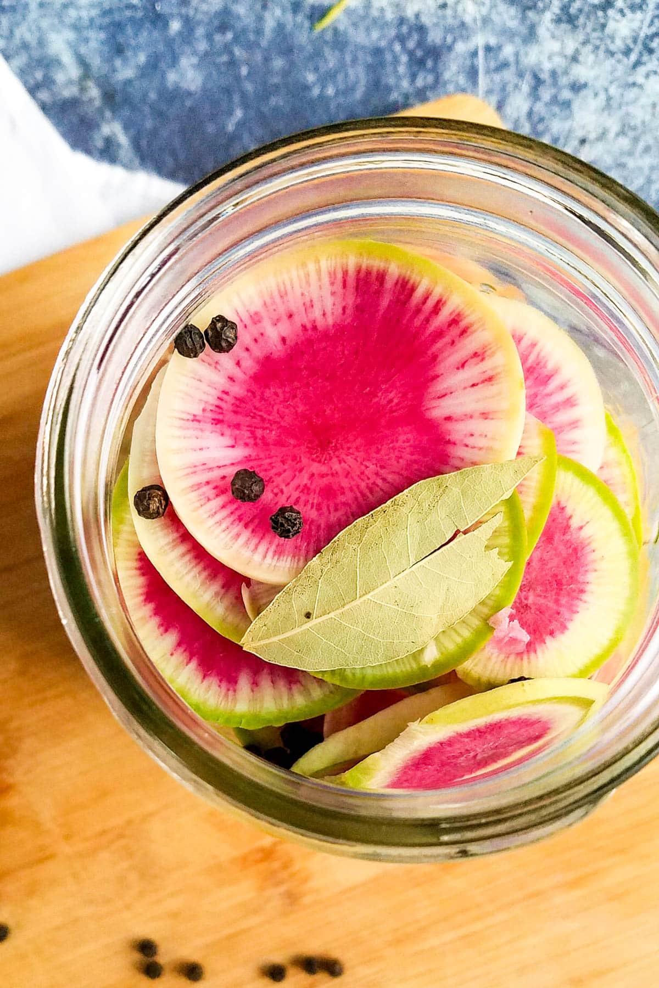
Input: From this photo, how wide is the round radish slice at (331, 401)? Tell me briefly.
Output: 52 millimetres, roughly.
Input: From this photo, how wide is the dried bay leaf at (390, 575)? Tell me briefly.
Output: 19 millimetres, roughly.
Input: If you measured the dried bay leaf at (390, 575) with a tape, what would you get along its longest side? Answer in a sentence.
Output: I'd say 46 millimetres.
